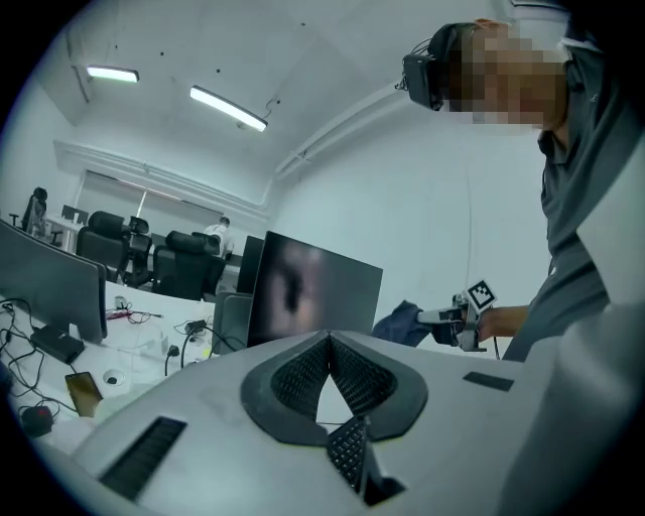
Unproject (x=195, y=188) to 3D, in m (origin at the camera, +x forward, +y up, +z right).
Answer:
(2.205, 1.283, -2.418)

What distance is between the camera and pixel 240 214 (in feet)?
9.859

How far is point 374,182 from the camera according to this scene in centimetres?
146.7

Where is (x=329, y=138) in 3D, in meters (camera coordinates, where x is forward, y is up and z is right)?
(1.864, 1.714, 0.075)

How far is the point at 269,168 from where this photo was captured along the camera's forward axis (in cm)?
295.5

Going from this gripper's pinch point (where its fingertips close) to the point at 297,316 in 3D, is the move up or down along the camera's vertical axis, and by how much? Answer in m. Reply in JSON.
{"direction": "down", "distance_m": 0.133}

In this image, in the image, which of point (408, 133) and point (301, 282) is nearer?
point (301, 282)

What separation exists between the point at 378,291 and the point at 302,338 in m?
0.743

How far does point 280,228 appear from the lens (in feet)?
9.714

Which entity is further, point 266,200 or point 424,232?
point 266,200

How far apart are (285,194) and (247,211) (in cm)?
94.1

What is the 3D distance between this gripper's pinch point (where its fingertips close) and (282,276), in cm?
32.8

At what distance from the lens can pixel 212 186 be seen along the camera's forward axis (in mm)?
2316

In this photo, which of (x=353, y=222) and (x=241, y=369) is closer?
(x=241, y=369)

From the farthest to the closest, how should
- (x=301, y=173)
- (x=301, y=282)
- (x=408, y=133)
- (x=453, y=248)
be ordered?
(x=301, y=173)
(x=408, y=133)
(x=453, y=248)
(x=301, y=282)

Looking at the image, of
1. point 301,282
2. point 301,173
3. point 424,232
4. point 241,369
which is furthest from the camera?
point 301,173

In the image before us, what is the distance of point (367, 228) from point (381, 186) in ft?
1.496

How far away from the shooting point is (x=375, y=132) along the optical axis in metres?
1.619

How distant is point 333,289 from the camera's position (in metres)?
0.544

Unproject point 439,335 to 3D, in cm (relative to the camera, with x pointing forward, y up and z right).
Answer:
(27.3, -17.8, 26.4)

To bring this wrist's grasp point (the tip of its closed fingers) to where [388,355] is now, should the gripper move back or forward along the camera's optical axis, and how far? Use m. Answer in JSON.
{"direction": "back", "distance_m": 0.041}

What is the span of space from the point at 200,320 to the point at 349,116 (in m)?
2.266

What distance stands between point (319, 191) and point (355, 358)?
2.394 metres

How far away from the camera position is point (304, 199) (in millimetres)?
2518

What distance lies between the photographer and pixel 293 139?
2.411m

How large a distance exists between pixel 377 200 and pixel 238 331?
1.492 meters

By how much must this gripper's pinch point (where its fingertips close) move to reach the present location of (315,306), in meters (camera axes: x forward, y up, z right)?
(0.387, -0.115, -0.035)
